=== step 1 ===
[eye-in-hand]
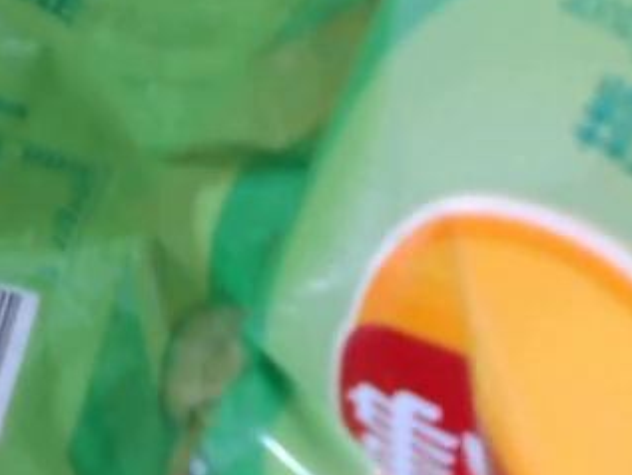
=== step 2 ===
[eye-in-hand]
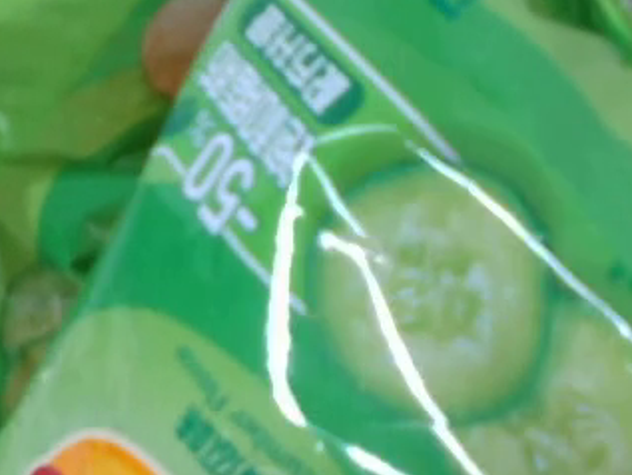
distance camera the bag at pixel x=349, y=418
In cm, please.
14.0cm

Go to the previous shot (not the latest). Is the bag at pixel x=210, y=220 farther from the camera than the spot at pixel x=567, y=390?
yes

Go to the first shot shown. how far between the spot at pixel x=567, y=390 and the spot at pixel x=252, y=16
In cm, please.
10.9cm

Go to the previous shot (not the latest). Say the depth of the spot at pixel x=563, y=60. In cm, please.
11.1cm

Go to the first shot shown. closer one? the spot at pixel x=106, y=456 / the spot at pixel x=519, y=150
the spot at pixel x=519, y=150

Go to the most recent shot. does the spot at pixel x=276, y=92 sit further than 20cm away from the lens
no

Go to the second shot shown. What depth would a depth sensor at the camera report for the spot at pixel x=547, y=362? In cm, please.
13.3cm

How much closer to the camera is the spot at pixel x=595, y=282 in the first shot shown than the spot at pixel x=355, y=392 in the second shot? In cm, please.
3.7cm

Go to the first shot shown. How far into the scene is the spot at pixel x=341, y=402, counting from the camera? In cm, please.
13.1cm

